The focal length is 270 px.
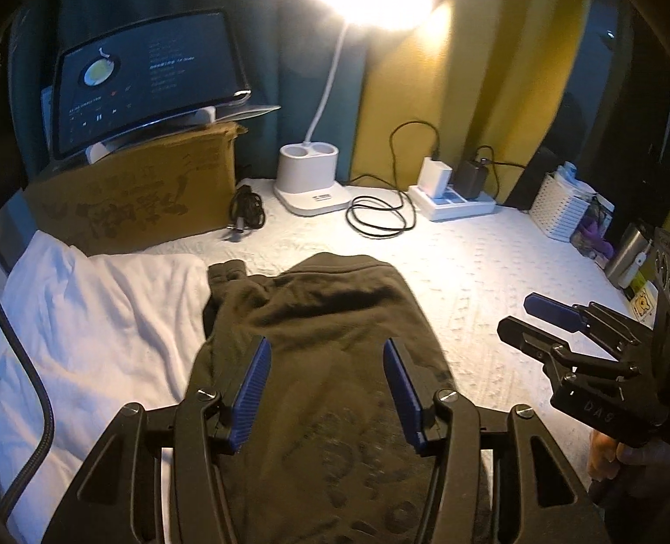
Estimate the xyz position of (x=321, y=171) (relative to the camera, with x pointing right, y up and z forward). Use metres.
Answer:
(-0.019, 0.146, 0.371)

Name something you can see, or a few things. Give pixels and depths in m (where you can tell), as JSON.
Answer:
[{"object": "cardboard box", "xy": [155, 192], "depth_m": 0.233}, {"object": "tablet", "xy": [150, 78], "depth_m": 0.183}, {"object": "power strip", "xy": [456, 201], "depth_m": 0.413}, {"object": "white quilted bed cover", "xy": [483, 266], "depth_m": 0.340}, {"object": "white cloth", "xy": [89, 319]}, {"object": "dark olive garment", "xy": [325, 336], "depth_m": 0.212}]

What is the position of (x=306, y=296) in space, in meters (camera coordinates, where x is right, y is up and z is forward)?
(-0.024, -0.021, 0.227)

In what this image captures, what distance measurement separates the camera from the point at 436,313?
0.900 ft

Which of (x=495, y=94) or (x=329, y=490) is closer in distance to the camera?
(x=329, y=490)

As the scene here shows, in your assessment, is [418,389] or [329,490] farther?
[329,490]

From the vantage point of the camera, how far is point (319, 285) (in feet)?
0.756

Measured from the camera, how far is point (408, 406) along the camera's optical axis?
0.254 ft

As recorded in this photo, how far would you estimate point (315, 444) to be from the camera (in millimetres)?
148

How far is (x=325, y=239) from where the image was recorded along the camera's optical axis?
1.095 ft

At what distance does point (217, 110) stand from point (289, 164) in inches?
5.11

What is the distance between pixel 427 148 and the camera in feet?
1.234

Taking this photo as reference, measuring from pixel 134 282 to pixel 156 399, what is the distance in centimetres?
10.7

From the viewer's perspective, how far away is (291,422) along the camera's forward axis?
0.509 feet

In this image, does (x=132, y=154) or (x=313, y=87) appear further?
(x=313, y=87)

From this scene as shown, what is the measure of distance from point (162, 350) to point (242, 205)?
20.3 centimetres

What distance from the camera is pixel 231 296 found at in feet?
0.674

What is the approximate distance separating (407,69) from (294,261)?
0.982 ft
